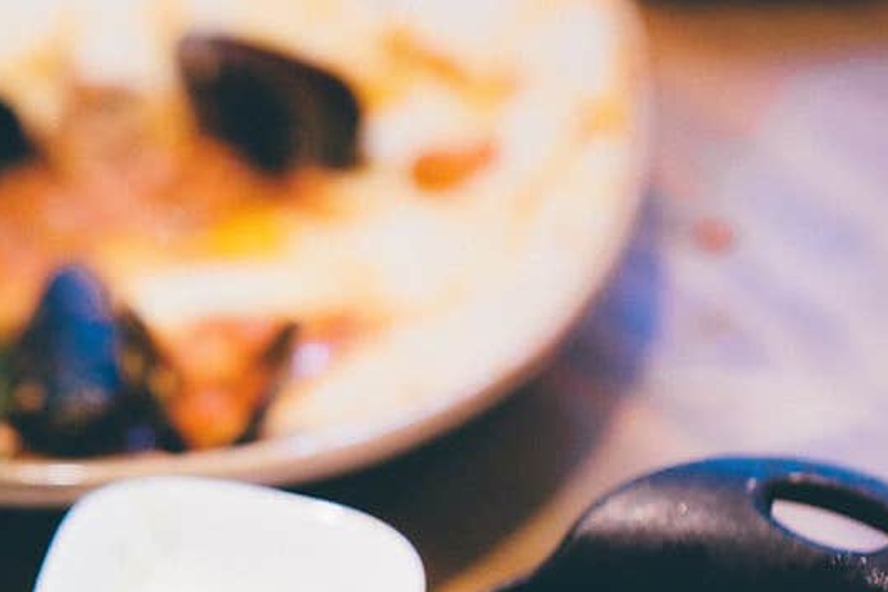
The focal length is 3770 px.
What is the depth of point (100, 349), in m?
0.79
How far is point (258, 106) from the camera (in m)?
0.87
